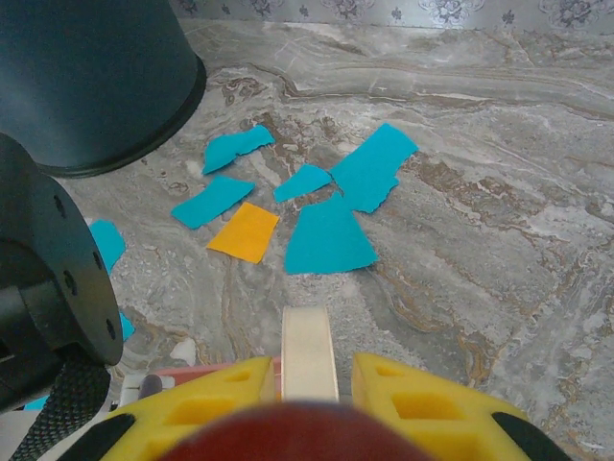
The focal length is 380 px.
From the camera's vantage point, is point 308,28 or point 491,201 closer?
point 491,201

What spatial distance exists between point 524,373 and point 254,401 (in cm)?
21.6

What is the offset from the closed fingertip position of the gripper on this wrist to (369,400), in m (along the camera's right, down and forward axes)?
(0.010, -0.004, -0.025)

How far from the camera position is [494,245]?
0.27 meters

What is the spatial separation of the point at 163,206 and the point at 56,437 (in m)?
0.28

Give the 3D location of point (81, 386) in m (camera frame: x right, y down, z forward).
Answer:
(-0.055, 0.038, 0.090)

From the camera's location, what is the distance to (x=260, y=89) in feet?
1.37

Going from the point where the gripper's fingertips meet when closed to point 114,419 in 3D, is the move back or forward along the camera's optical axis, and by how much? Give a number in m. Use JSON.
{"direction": "back", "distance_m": 0.030}

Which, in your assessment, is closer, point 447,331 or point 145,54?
point 447,331

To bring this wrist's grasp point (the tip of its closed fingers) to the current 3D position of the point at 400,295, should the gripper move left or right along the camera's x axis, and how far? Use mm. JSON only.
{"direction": "right", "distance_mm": 64}

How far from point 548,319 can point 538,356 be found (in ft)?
0.09

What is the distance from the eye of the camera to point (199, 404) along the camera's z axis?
73 mm

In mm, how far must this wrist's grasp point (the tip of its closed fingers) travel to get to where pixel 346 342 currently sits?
167

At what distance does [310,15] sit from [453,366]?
431 mm

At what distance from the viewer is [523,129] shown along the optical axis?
32.1 centimetres

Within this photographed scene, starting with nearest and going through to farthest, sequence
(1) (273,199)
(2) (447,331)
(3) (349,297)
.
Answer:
(2) (447,331) < (3) (349,297) < (1) (273,199)

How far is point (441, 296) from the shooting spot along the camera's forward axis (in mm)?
258

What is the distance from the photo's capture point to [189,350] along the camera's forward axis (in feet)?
0.89

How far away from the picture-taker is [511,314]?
0.24 metres

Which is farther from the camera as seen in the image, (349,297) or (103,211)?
(103,211)

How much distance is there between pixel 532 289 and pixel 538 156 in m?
0.12

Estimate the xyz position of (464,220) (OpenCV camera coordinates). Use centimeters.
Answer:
(12.0, -0.8, 28.6)

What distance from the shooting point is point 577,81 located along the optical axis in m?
0.34

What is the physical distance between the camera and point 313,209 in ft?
1.03

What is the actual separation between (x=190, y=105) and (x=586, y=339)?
1.344ft

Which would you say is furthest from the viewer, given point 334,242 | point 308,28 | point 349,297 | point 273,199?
point 308,28

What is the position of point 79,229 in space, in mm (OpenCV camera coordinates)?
(-68, -1, 111)
